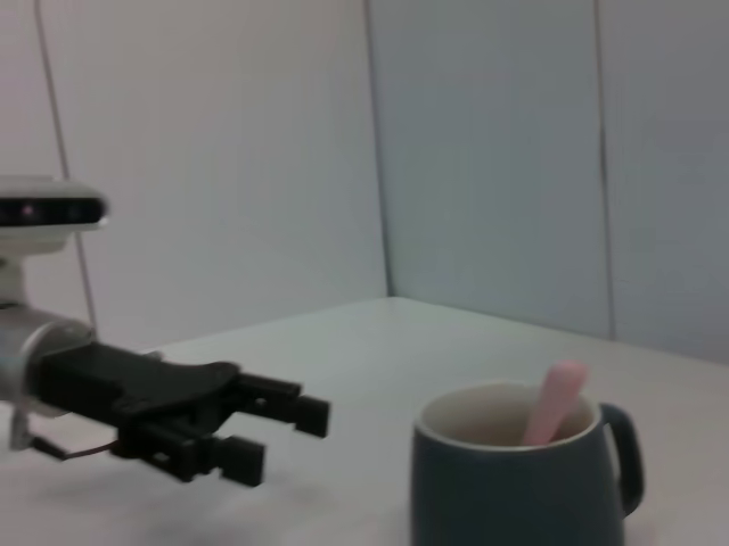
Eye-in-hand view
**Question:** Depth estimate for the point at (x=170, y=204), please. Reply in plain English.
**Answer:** Seen from the camera, the point at (x=170, y=204) lies at a depth of 81.3 centimetres.

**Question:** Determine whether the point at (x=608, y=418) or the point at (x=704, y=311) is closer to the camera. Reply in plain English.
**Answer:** Looking at the point at (x=608, y=418) and the point at (x=704, y=311), the camera sits closer to the point at (x=608, y=418).

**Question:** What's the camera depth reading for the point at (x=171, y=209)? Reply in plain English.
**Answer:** The distance from the camera to the point at (x=171, y=209) is 81.3 centimetres.

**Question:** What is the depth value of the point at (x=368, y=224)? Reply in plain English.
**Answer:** The scene depth at the point at (x=368, y=224) is 97.0 centimetres.

